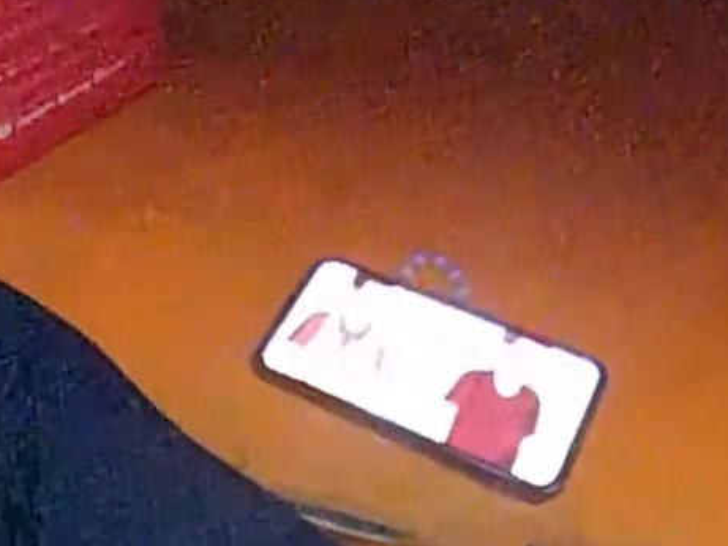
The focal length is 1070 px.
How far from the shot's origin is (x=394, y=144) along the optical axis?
61.5 centimetres

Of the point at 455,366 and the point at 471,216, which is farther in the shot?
the point at 471,216

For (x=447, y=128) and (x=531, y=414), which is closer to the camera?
(x=531, y=414)

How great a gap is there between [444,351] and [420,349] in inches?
0.47

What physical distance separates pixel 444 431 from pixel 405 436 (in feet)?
0.062

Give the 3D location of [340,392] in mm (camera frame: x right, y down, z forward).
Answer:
(-12, 59, 531)

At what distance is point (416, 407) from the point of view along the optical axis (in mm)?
519

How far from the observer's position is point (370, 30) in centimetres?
54.2

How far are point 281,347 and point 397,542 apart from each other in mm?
111

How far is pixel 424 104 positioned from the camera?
59.1cm

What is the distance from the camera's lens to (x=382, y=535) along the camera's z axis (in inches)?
19.47

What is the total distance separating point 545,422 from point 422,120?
18.7cm

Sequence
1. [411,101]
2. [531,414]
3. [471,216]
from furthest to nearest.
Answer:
[471,216] → [411,101] → [531,414]

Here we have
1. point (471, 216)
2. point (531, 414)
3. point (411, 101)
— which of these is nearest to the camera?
point (531, 414)

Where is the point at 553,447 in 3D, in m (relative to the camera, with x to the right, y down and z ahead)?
(0.088, 0.081, 0.505)

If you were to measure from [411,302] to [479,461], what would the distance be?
0.092 metres

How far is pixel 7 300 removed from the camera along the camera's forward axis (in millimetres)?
456

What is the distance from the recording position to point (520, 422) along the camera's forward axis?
1.688 ft

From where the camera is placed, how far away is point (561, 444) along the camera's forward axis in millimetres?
506

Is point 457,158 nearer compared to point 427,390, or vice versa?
point 427,390

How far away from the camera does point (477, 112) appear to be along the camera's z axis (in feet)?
1.966

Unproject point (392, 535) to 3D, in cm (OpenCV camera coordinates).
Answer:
(1.3, 12.0, 49.5)

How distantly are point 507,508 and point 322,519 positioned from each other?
86 mm
